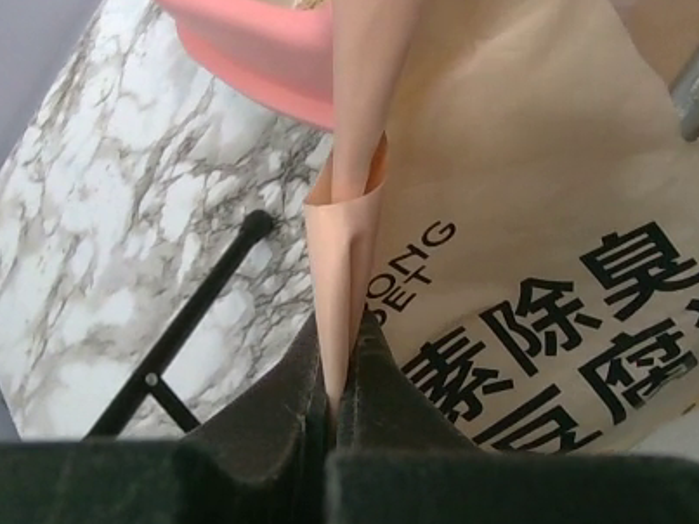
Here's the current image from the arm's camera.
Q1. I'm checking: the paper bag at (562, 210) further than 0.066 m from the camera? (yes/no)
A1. yes

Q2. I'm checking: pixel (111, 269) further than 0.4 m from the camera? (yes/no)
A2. yes

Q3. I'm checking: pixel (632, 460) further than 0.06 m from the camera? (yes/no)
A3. no

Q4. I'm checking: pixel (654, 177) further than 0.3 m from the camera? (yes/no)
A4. no

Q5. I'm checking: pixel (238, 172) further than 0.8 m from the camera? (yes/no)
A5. no

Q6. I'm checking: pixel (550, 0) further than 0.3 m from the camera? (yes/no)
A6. no

